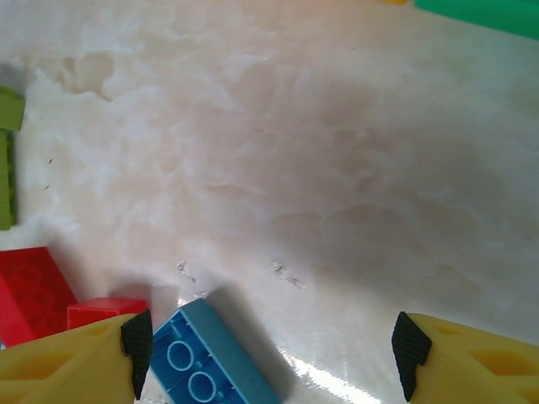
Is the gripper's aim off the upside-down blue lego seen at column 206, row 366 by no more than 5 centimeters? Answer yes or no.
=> no
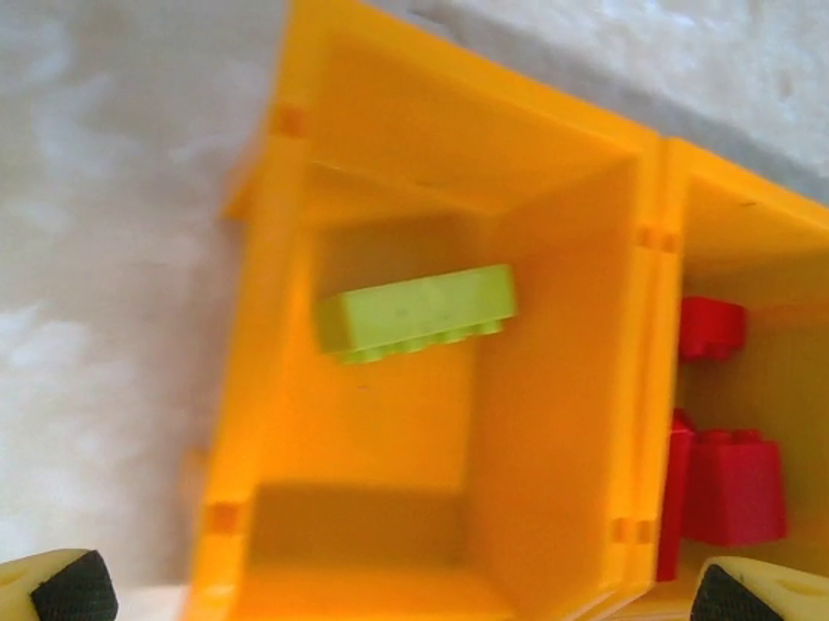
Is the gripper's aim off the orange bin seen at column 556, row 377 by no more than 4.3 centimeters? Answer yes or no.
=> no
